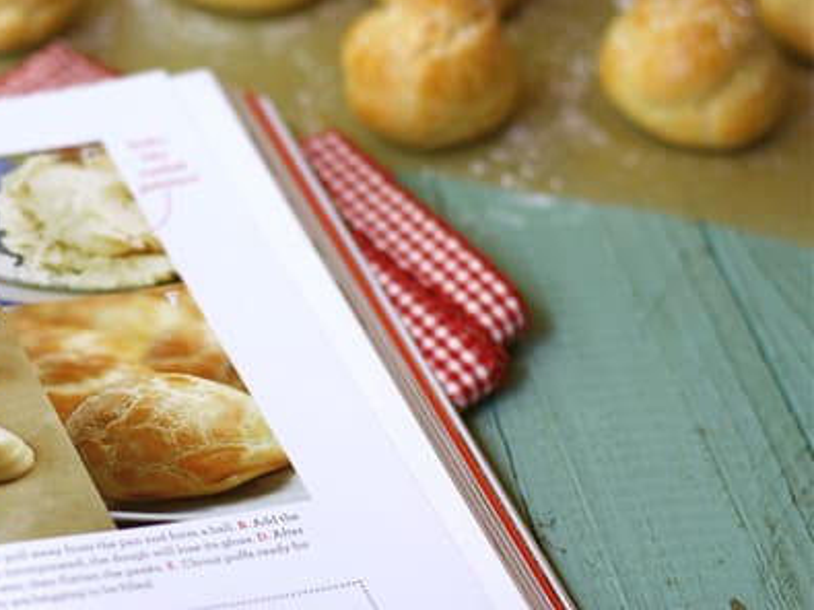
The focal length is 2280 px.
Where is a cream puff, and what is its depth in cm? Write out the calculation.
Position in the image: (693, 62)
Edges: (629, 3), (765, 132)
Apparent span = √((765 - 629)² + (132 - 3)²) = 187 px
Physical span ≈ 5.8 cm
Distance = focal length · physical span / apparent span = 2280 · 5.8 / 187 = 70.7 cm
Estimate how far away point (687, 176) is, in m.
0.70
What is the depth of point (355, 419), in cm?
55.8
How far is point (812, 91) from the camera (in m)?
0.74
